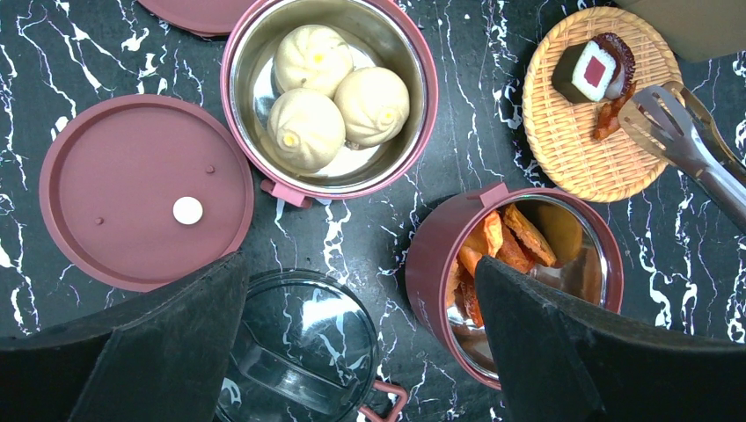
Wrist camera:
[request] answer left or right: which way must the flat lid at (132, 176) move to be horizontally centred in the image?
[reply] Right
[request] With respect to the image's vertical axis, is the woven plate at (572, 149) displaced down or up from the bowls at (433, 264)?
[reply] Up
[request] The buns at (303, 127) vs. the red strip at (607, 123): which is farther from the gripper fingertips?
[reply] The red strip
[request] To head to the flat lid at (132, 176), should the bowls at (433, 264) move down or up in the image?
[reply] Up
